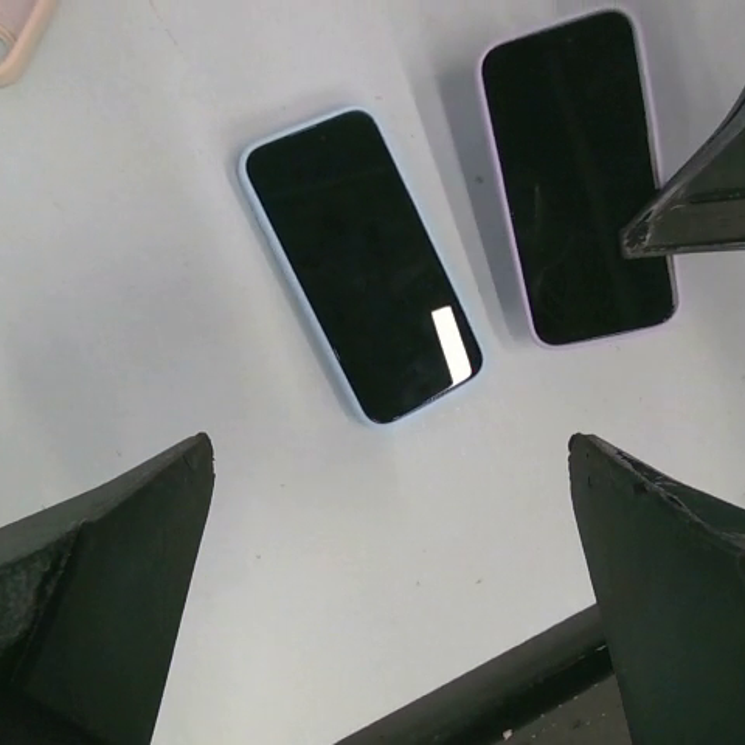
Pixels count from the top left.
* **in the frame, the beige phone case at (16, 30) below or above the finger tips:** above
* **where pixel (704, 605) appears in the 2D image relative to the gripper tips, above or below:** below
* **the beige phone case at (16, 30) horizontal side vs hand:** left
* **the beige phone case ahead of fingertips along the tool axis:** 0.204 meters
